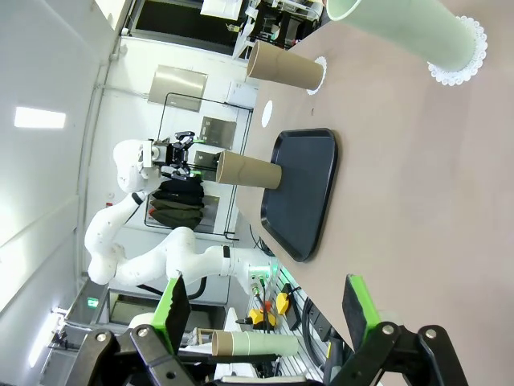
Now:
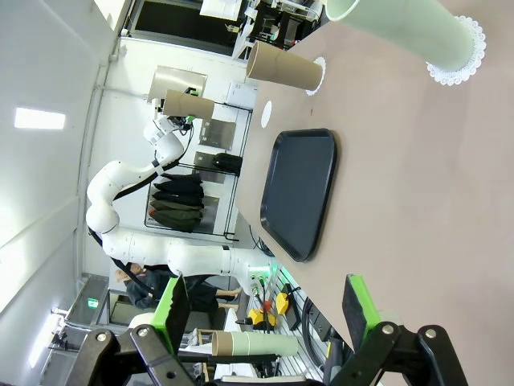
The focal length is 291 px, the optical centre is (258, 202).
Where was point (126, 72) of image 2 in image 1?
[126, 71]
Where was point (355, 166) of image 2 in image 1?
[356, 166]
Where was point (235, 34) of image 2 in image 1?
[236, 33]
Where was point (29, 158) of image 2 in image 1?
[29, 157]
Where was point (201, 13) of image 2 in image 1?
[202, 12]
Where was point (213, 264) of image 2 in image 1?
[213, 263]
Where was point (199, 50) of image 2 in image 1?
[200, 49]
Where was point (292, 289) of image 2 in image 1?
[293, 289]
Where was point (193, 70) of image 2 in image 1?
[194, 69]
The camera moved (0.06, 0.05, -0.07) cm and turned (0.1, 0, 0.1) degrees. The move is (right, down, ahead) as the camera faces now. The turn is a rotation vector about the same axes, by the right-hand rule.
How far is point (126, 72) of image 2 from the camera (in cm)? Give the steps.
In image 1: (126, 71)
Lens distortion: too large to triangulate
Estimated depth ≈ 379.0 cm
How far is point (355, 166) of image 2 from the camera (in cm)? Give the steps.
In image 1: (356, 166)
Lens distortion: small
Corrected for the turn = (356, 166) rotated by (-0.1, 0, -0.1) degrees = (356, 166)
Shift in x = 356 − 355 = 1 px, too small to triangulate
Estimated depth ≈ 44.6 cm
